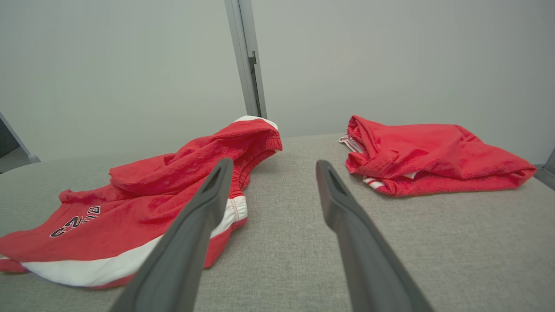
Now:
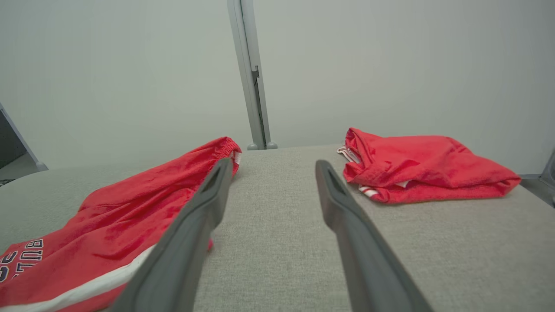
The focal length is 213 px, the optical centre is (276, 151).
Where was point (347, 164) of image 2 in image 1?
[350, 154]
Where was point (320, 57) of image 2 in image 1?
[320, 42]
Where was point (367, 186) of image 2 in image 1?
[372, 178]
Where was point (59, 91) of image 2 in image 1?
[48, 80]
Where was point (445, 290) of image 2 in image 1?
[460, 292]
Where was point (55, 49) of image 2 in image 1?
[42, 35]
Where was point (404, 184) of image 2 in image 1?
[412, 176]
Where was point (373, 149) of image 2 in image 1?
[379, 138]
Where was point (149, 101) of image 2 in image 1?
[142, 89]
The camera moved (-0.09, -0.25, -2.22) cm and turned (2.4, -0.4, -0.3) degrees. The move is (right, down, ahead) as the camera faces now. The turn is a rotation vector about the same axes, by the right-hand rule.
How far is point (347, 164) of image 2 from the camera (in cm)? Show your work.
In image 1: (350, 154)
Lens distortion: small
Corrected for the turn = (350, 154) rotated by (-2.4, 0.4, 0.3) degrees = (352, 163)
Disparity in x = 352 - 347 = 5 px, too small to triangulate
Estimated depth ~ 32.0 cm
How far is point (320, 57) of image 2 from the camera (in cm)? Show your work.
In image 1: (320, 42)
Lens distortion: small
Corrected for the turn = (320, 42) rotated by (-2.4, 0.4, 0.3) degrees = (321, 53)
Disparity in y = 53 - 57 = -4 px, too small to triangulate
Estimated depth ~ 61.0 cm
